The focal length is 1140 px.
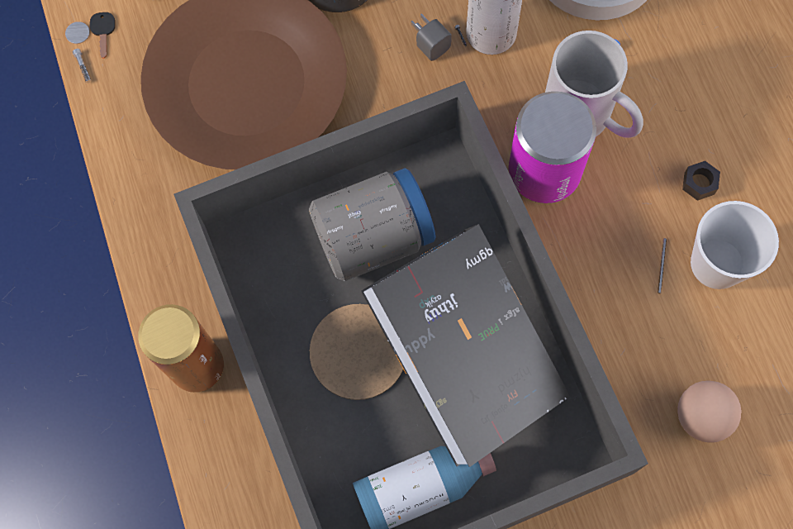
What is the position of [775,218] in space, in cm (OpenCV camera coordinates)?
(37.7, -4.6, 114.0)

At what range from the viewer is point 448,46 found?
47.02 inches

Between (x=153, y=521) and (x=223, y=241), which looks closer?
(x=223, y=241)

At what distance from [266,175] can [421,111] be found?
16.1cm

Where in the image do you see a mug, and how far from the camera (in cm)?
[594,75], 116.6 cm

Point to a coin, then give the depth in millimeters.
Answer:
[77,32], 1217 millimeters

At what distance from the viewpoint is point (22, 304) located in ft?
6.517

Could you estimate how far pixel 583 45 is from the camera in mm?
1115

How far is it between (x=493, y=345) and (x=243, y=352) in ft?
0.741

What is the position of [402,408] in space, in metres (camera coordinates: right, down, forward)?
(0.006, 0.137, 1.089)

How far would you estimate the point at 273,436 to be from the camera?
1012 millimetres

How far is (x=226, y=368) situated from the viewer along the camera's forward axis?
1107 millimetres

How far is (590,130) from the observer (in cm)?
105.4

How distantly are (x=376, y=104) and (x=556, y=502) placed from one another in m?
0.450

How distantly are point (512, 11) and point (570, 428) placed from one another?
40.8 centimetres

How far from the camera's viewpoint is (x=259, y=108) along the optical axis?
3.885 ft

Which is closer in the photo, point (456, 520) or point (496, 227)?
point (456, 520)

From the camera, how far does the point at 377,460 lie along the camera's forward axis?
1.075m

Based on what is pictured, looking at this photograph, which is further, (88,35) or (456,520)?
(88,35)
